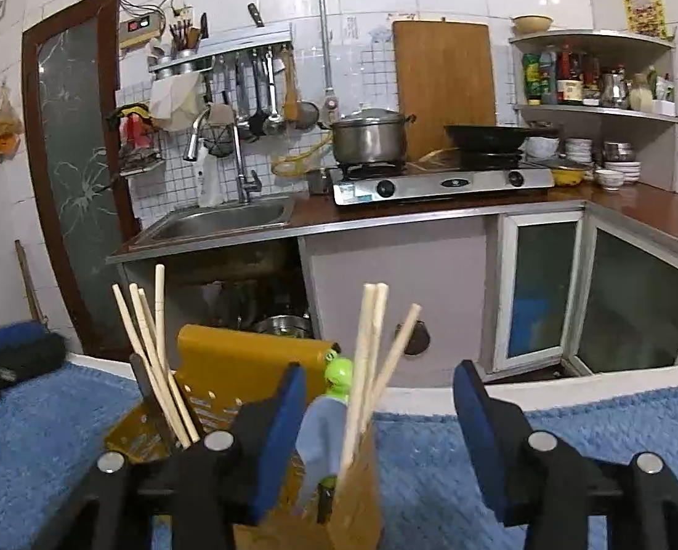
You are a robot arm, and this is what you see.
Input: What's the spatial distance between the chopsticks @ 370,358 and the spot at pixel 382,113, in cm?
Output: 110.1 cm
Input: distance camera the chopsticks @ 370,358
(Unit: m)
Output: 0.158 m
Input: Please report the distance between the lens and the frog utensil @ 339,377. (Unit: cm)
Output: 18.0 cm
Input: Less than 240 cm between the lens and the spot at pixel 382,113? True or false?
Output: True
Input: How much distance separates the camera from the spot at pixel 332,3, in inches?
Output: 49.1 in
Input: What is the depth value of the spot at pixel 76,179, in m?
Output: 1.470 m
